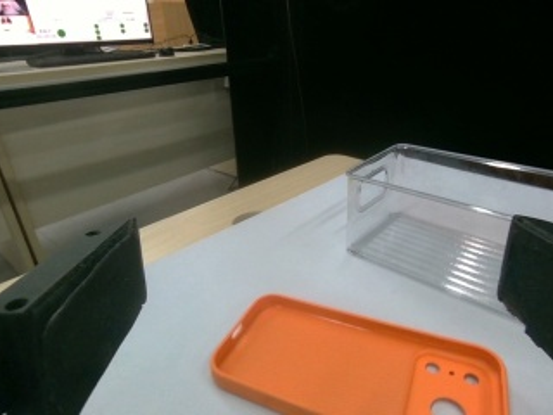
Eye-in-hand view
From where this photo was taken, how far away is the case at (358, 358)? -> It's roughly 21.8 centimeters from the lens.
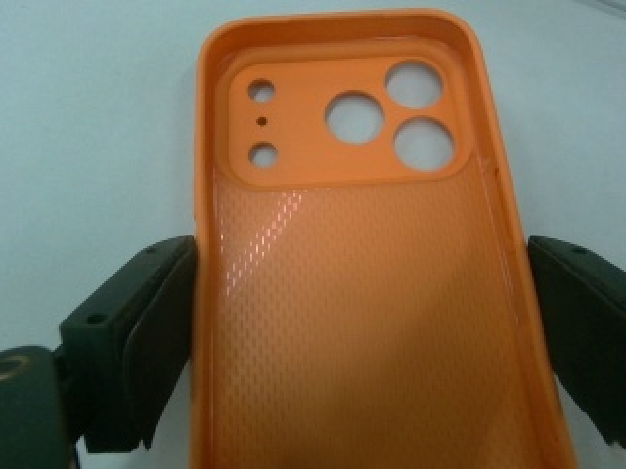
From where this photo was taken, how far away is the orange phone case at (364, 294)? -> It's roughly 8.8 centimeters from the lens.
